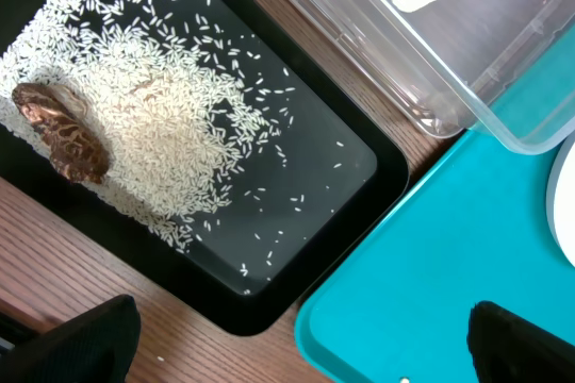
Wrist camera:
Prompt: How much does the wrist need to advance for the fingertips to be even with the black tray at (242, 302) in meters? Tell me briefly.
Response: Around 0.152 meters to go.

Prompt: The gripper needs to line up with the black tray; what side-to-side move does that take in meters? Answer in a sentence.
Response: That's 0.053 meters to the left.

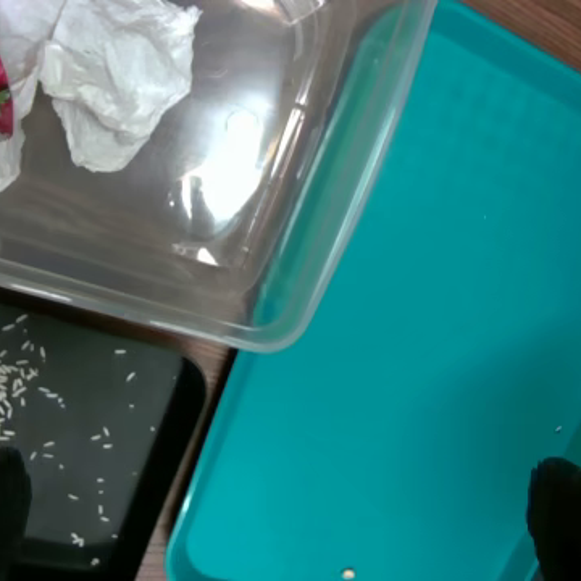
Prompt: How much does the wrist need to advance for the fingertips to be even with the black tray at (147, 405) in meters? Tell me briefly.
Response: Around 0.185 meters to go.

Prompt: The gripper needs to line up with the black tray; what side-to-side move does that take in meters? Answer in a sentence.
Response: That's 0.081 meters to the left.

